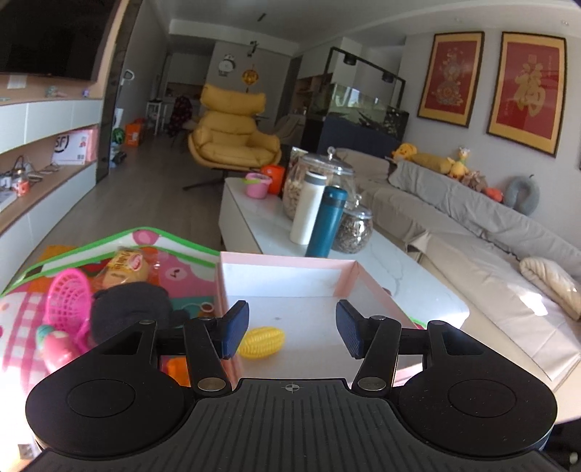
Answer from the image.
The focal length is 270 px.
Which is farther away in this picture, the spot at 125,267 or the spot at pixel 114,216? Return JSON.
Answer:
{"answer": "spot at pixel 114,216"}
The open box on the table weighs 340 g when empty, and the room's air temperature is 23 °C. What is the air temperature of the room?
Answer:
The room's air temperature is 23 °C.
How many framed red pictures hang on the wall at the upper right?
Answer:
Two framed red pictures hang there.
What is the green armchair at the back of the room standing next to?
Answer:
The armchair is yellow, not green.
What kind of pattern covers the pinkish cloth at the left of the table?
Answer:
It has a checked pattern in pink and white.
